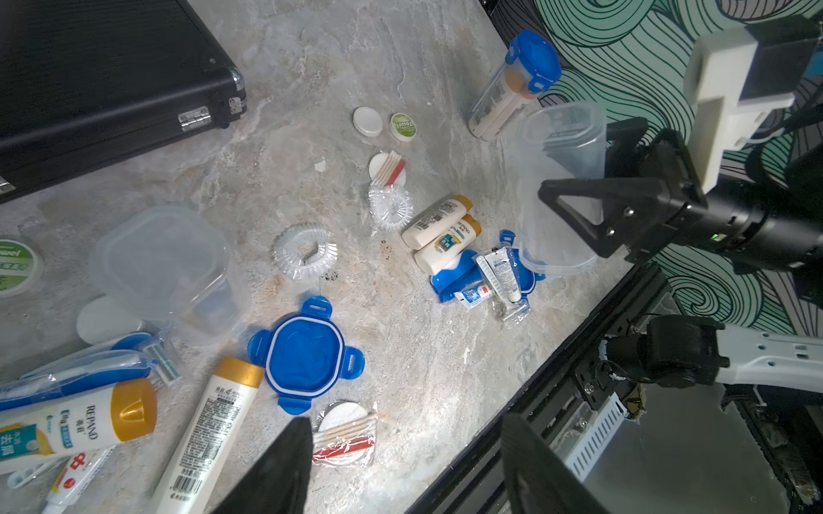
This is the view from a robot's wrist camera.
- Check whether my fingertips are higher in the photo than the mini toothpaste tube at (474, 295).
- No.
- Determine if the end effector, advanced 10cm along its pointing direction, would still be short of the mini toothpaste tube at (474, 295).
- Yes.
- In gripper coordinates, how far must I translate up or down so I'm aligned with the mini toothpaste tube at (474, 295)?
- Down: 14.9cm.
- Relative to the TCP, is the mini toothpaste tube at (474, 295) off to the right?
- Yes.
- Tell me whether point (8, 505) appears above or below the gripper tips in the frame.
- Below.
